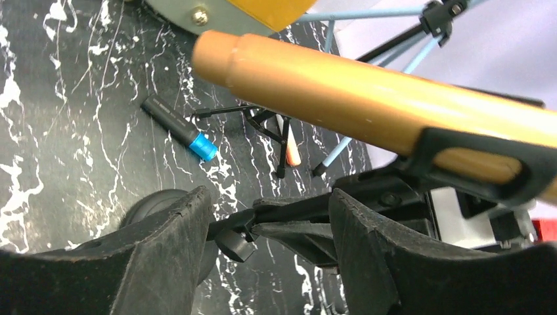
Input: distance left right from fingers to the small black tripod?
Output: About 9.0cm left.
Input: Is the gold microphone located at the right of the gripper, in this picture? (Y/N)
Output: Y.
Input: How far ahead of the fingertips is the small black tripod, measured along the gripper's pointing direction?
Output: That'd be 20.9cm.
Input: how far from the small blue cylinder are the gripper tips right now
Output: It measures 23.1cm.
